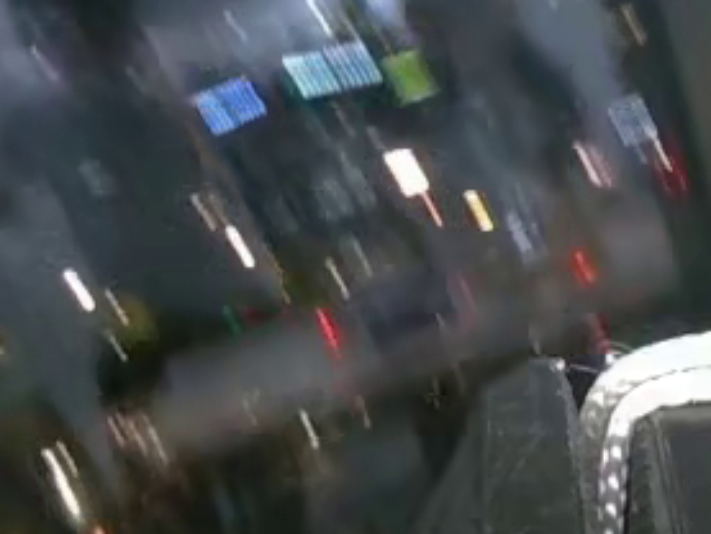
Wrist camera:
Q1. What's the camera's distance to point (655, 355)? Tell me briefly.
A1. Maybe 8.2 centimetres.

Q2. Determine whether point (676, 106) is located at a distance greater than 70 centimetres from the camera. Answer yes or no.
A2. yes

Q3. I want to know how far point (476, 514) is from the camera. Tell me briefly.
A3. 7.0 centimetres.

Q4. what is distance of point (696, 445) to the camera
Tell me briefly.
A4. Roughly 7.4 centimetres from the viewpoint.

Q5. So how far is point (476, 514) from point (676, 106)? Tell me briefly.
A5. 89.9 centimetres or so.

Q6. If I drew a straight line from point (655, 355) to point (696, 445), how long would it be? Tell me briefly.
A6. 1.0 centimetres

